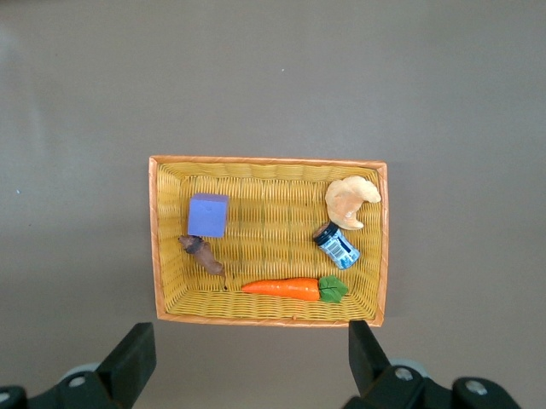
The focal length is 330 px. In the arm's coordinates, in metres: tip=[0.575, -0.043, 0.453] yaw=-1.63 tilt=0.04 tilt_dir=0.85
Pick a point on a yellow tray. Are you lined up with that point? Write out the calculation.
Yellow tray: at (277, 206)
Where the gripper would land: (274, 216)
Gap right in the image ≈ 0.005 m
Gap up in the image ≈ 0.017 m
Image right, in the arm's axes = (cos(yaw), sin(yaw)) = (cos(-1.63), sin(-1.63)) = (-0.059, -0.998)
Image up, in the arm's axes = (-sin(yaw), cos(yaw)) = (0.998, -0.059)
Move = gap right × image right + gap up × image up = 0.005 × (-0.059, -0.998) + 0.017 × (0.998, -0.059) = (0.017, -0.006) m
Target = tip + move = (0.575, -0.043) + (0.017, -0.006) = (0.592, -0.049) m
Distance to move = √(0.017² + (-0.006)²) = 0.018 m
Lined up (within 0.02 m)? 0.018 < 0.02, so yes
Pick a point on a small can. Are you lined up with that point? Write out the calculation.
Small can: at (328, 236)
Where the gripper would land: (274, 216)
Gap right in the image ≈ 0.093 m
Gap up in the image ≈ -0.031 m
Image right, in the arm's axes = (cos(yaw), sin(yaw)) = (cos(-1.63), sin(-1.63)) = (-0.059, -0.998)
Image up, in the arm's axes = (-sin(yaw), cos(yaw)) = (0.998, -0.059)
Move = gap right × image right + gap up × image up = 0.093 × (-0.059, -0.998) + (-0.031) × (0.998, -0.059) = (-0.036, -0.091) m
Target = tip + move = (0.575, -0.043) + (-0.036, -0.091) = (0.539, -0.134) m
Distance to move = √((-0.036)² + (-0.091)²) = 0.098 m
Lined up (within 0.02 m)? 0.098 ≥ 0.02, so no
